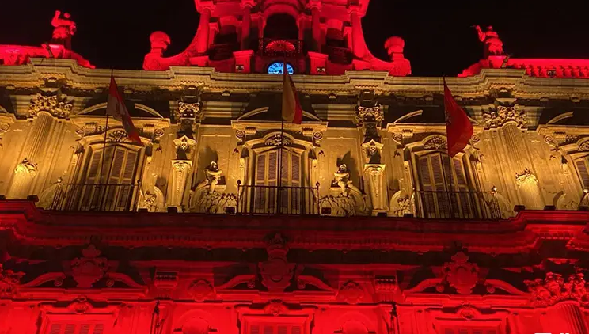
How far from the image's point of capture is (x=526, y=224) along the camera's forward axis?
48.6ft

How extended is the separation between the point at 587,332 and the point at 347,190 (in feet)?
19.5

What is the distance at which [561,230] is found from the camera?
1476 centimetres

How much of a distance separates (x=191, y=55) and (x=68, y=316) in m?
9.51

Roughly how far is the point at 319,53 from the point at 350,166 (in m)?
4.83

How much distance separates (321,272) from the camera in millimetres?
14710

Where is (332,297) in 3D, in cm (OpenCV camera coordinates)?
(77, 266, 1440)

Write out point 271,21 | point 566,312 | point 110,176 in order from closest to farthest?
1. point 566,312
2. point 110,176
3. point 271,21

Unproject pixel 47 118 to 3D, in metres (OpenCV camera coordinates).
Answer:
(-6.23, -1.23, 17.69)

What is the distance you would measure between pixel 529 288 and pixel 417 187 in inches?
147

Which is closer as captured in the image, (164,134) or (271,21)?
(164,134)

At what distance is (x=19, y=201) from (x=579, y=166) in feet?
43.4

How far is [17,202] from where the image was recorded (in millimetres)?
14290

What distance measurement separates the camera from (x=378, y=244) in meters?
15.0

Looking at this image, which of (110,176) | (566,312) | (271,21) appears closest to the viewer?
(566,312)

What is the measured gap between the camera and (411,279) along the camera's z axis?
1464 cm

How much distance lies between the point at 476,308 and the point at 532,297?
1128mm

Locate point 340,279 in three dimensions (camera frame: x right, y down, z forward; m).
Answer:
(0.96, 2.34, 14.62)

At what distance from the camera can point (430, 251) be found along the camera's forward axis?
15.0m

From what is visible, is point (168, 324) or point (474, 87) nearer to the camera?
point (168, 324)

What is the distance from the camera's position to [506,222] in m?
15.0

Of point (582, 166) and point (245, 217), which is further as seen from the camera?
point (582, 166)

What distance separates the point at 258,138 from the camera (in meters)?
17.8
